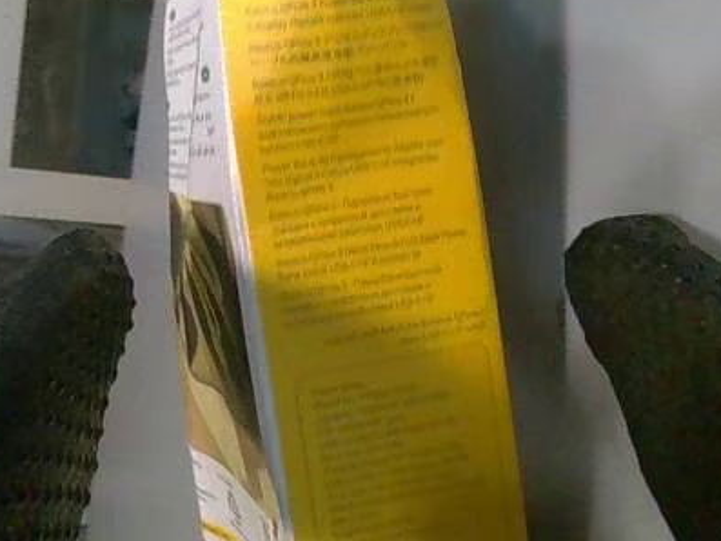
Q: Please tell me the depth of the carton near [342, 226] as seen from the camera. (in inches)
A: About 3.9 in
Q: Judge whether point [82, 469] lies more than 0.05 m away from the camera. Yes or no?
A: Yes
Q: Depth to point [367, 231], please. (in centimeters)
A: About 9.9 cm
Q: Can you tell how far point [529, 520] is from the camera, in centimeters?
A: About 10.9 cm
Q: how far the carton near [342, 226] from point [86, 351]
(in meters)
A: About 0.036 m
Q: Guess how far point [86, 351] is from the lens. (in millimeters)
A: About 81 mm
